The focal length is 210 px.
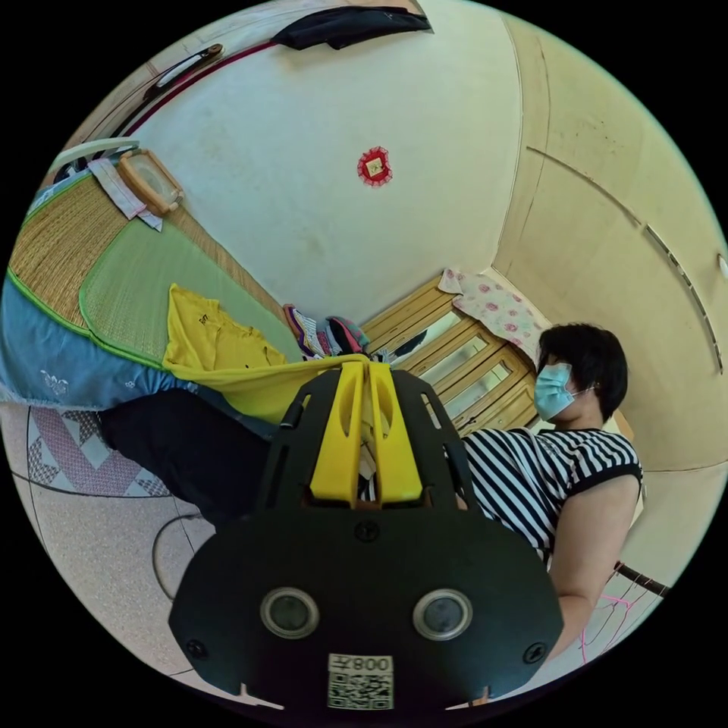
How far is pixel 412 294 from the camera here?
332.9 centimetres

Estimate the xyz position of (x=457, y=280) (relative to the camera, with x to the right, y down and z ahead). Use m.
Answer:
(1.524, -1.492, 3.162)

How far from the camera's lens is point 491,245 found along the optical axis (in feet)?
11.031

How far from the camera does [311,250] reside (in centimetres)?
187.6

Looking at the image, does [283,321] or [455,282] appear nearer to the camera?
[283,321]

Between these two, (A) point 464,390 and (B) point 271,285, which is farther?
(A) point 464,390

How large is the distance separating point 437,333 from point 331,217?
85.70 inches

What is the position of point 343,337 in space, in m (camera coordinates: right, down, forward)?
(-0.296, -0.426, 2.712)

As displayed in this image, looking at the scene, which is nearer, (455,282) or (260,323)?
(260,323)

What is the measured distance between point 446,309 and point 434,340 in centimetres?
55.1

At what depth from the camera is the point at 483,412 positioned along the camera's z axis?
100.81 inches

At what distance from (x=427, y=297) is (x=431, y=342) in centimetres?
78.2

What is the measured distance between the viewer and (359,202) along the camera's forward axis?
1.661 metres

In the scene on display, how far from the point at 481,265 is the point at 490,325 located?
2048 mm

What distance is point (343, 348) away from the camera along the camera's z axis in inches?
105.36

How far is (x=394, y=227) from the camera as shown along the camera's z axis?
6.964 feet

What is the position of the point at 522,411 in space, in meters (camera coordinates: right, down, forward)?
(2.148, 0.566, 2.408)

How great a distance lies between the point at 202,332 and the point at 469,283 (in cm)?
361.6

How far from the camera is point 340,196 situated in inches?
59.95

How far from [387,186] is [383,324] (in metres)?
1.979

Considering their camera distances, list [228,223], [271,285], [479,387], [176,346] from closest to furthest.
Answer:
1. [176,346]
2. [228,223]
3. [271,285]
4. [479,387]

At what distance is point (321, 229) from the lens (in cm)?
173.2

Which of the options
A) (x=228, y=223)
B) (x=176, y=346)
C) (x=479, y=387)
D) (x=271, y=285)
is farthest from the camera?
(x=479, y=387)
